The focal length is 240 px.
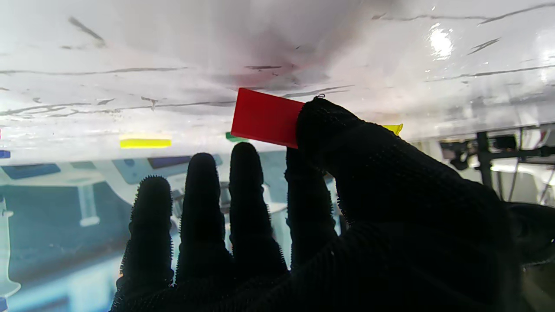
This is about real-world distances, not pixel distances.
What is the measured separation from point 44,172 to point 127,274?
0.623 metres

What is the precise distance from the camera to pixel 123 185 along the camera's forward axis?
61.5cm

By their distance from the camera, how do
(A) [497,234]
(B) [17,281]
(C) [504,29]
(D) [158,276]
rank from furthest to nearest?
(B) [17,281] → (D) [158,276] → (C) [504,29] → (A) [497,234]

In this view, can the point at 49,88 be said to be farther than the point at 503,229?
Yes

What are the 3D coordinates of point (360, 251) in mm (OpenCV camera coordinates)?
(19, 20, 50)

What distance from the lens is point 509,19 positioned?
0.064 meters

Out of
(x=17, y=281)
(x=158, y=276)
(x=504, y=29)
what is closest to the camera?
(x=504, y=29)

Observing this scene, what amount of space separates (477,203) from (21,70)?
12.1cm

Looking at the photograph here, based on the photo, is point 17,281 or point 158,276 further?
point 17,281

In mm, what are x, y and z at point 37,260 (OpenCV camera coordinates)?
(-483, 216, 484)

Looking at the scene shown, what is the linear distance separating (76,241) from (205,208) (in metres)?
0.608

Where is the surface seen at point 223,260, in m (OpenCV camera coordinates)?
(-0.020, 0.045, 0.102)

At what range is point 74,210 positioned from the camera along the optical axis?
547mm

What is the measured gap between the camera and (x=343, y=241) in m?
0.053

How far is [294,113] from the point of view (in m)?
0.098

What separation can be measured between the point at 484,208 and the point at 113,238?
0.703 metres

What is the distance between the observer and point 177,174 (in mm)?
700

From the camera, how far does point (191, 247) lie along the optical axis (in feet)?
0.350

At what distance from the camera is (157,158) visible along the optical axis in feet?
2.220

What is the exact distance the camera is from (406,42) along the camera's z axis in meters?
0.072

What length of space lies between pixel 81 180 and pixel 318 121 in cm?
68.3

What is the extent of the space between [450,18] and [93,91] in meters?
0.117

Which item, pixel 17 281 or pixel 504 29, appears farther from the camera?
pixel 17 281
